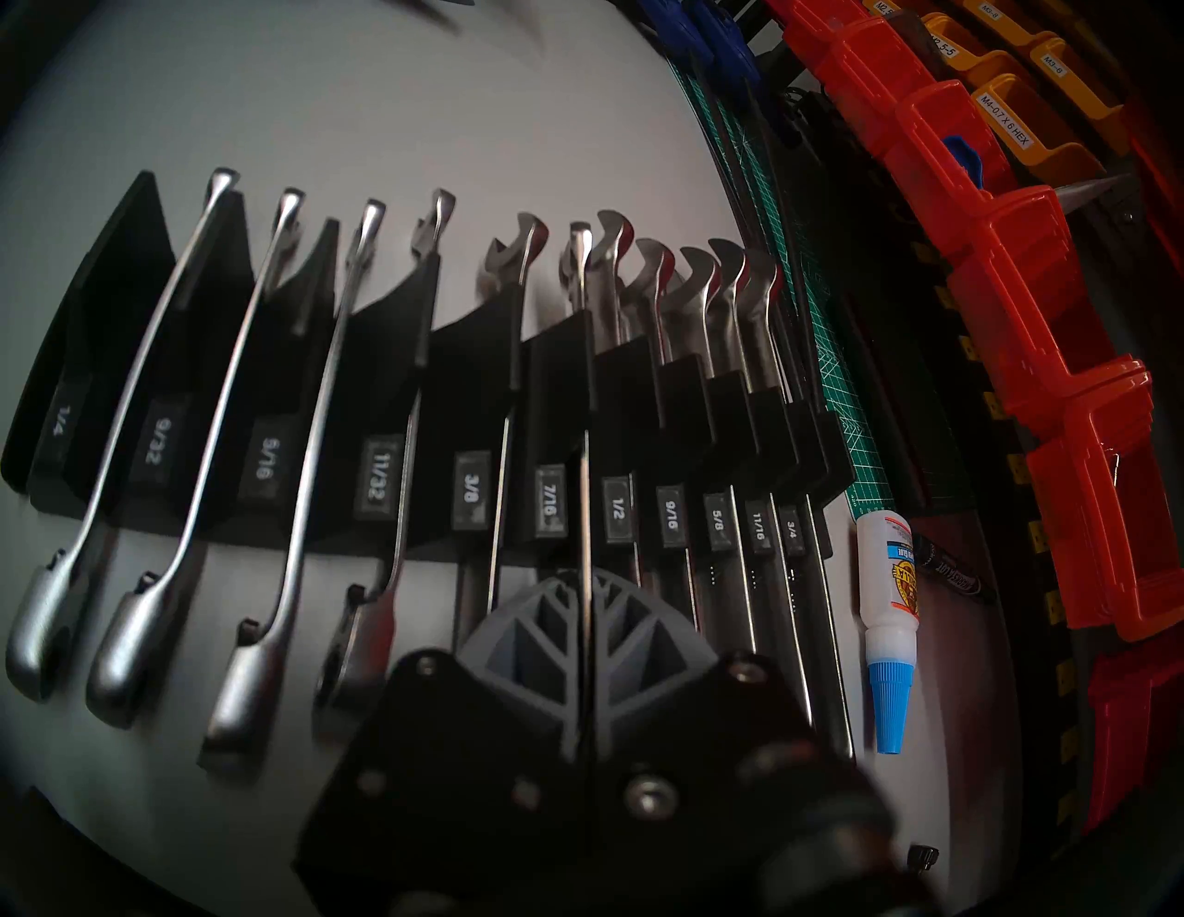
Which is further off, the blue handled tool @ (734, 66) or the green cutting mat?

The blue handled tool.

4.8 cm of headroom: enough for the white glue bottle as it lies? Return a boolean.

True

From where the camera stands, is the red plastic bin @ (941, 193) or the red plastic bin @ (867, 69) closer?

The red plastic bin @ (941, 193).

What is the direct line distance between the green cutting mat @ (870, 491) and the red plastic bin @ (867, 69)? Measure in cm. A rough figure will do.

28 cm.

